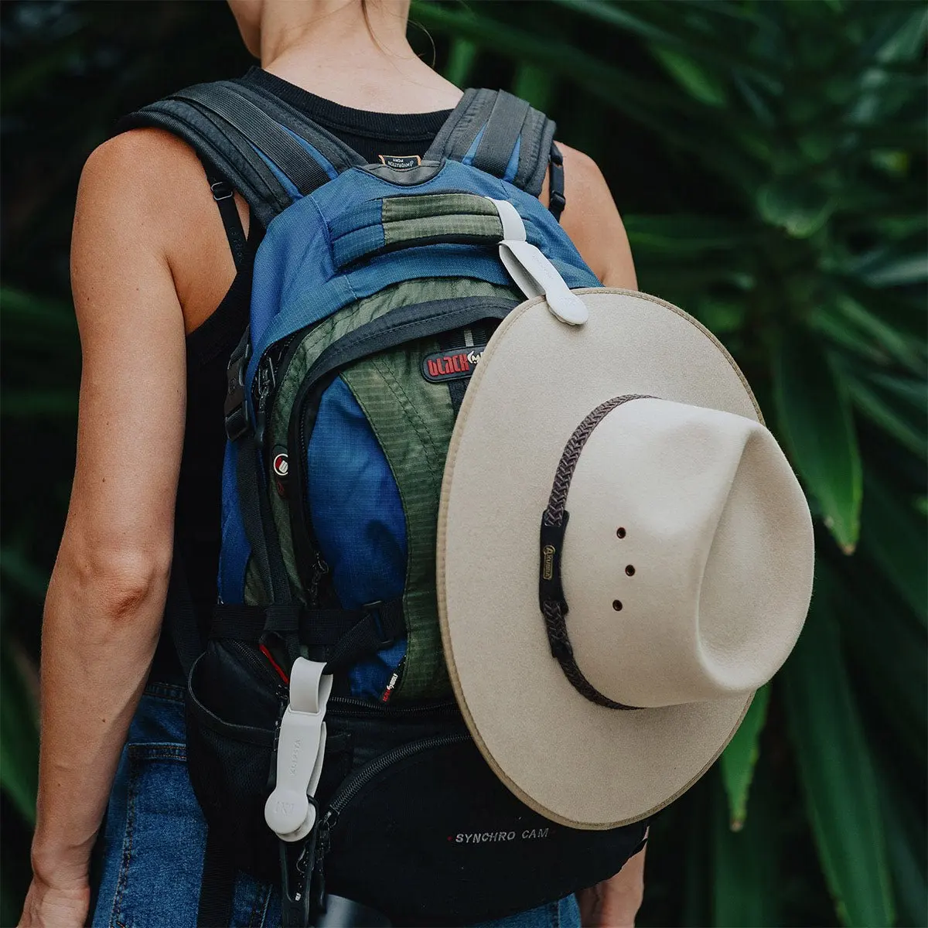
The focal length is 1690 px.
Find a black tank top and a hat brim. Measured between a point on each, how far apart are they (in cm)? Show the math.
Black tank top: pixel (230, 332), depth ≈ 122.7 cm
Hat brim: pixel (504, 558), depth ≈ 112.7 cm
Difference in the image plane ≈ 25.2 cm
Depth difference = 122.7 - 112.7 = 10.0 cm
Distance = sqrt(difference in the image plane^2 + depth difference^2) = sqrt(25.2^2 + 10.0^2) = 27.1 cm
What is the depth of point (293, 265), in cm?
117.8
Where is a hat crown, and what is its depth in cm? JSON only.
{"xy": [684, 554], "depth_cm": 108.1}
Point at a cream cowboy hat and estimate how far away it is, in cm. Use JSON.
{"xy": [626, 563], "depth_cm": 110.3}
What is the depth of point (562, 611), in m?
1.139
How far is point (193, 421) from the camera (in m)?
1.260
